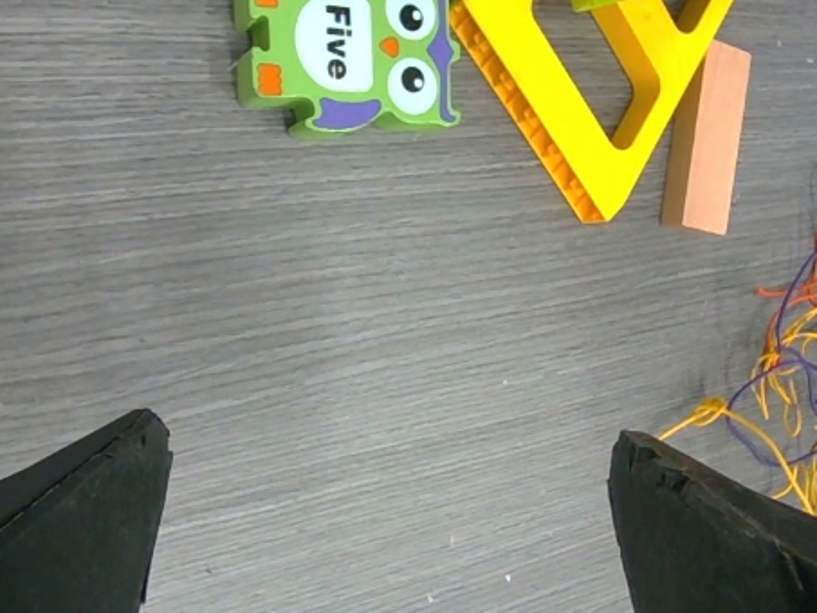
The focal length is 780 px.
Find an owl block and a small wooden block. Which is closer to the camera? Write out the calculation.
Owl block: at (348, 60), depth: about 23.7 cm
Small wooden block: at (709, 114), depth: about 31.1 cm
Comparison: 23.7 < 31.1
Closer to the camera: owl block
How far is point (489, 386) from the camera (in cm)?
29.4
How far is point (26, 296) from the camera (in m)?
0.222
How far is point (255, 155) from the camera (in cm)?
24.6
